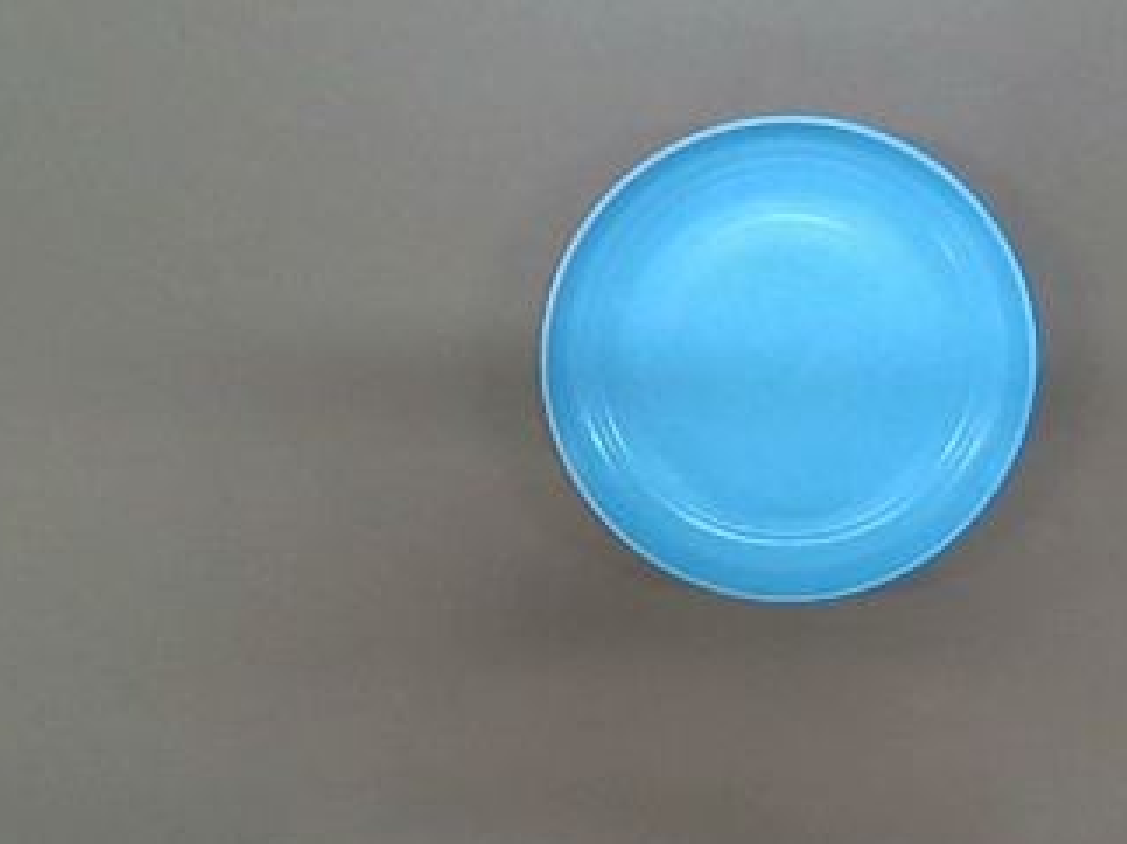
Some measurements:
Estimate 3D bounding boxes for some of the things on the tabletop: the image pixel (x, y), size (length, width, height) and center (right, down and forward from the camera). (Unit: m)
blue plate: [789, 358]; [0.192, 0.191, 0.021]; [0.092, -0.024, 0.549] m

